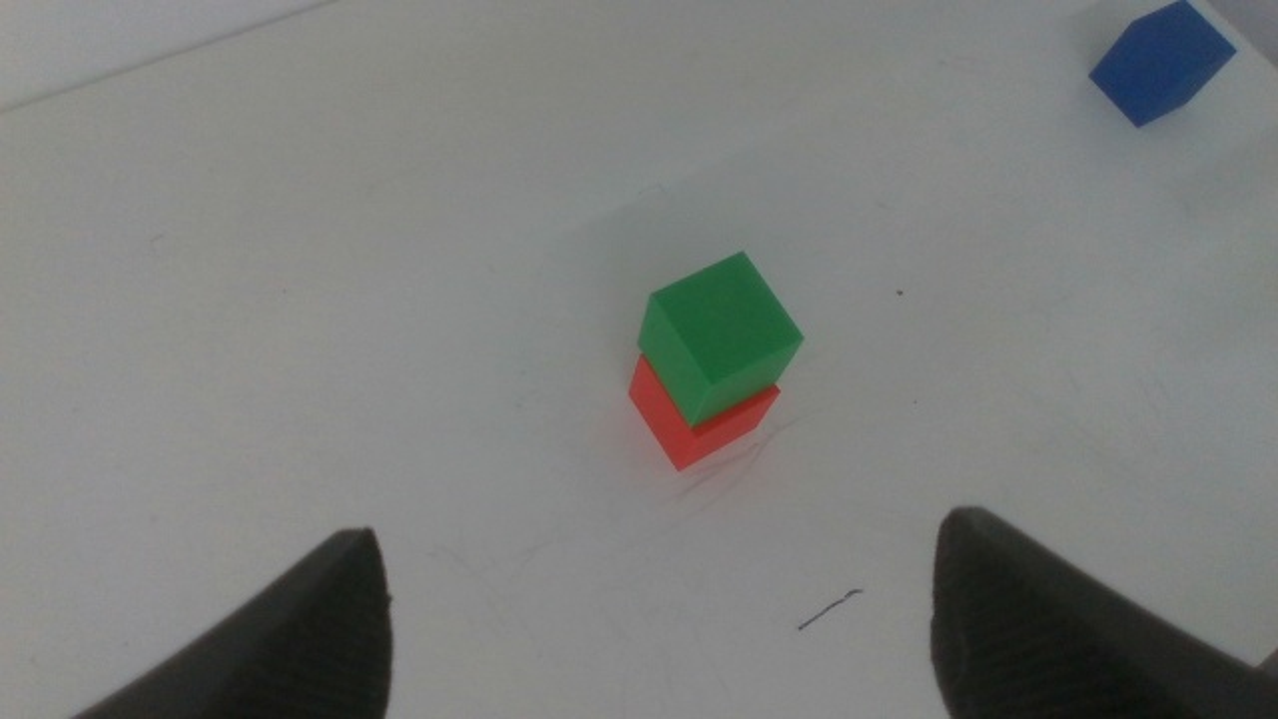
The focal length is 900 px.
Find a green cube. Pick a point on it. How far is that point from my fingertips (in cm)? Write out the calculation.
Where the fingertips would meet: at (668, 595), depth ≈ 11.9 cm
Green cube: at (721, 338), depth ≈ 37.9 cm
Forward = object depth - fingertip depth = 37.9 - 11.9 = 26.0 cm
Right of the fingertips ≈ 3.1 cm
Down from the fingertips ≈ -4.0 cm
Straight-line distance = √(forward² + right² + down²) = √(26.0² + 3.1² + (-4.0)²) = 26.5 cm
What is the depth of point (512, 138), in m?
0.57
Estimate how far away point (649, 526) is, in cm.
45.4
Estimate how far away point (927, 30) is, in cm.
64.3
